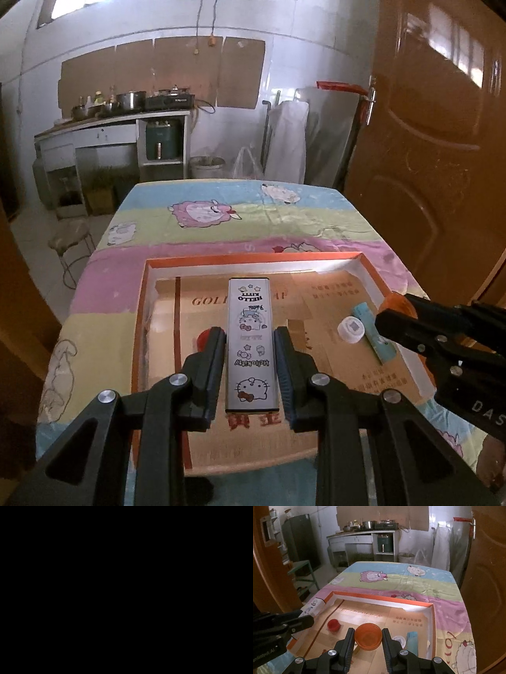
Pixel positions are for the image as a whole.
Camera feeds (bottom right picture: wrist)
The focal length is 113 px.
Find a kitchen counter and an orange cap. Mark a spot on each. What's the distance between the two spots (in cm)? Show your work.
Kitchen counter: at (363, 532), depth ≈ 140.1 cm
Orange cap: at (368, 638), depth ≈ 11.6 cm
Gap across the image ≈ 105.2 cm
Depth gap = 140.1 - 11.6 = 128.5 cm
Total distance = √(gap across the image² + depth gap²) = √(105.2² + 128.5²) = 166.1 cm
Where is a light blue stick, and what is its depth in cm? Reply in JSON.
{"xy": [412, 642], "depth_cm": 19.9}
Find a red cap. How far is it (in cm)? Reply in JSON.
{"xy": [333, 625], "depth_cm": 25.1}
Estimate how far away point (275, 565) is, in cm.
23.3
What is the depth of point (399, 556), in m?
1.668
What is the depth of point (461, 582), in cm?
82.5
